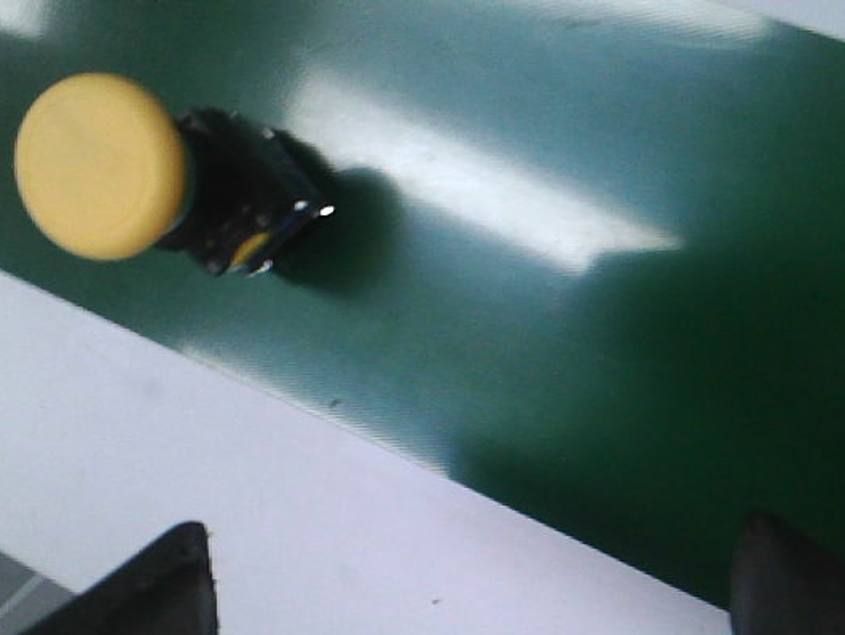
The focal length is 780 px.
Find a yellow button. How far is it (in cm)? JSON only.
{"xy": [99, 147], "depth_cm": 14.9}
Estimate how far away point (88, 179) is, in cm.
15.0
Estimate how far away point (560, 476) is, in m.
0.222
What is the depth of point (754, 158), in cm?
20.2
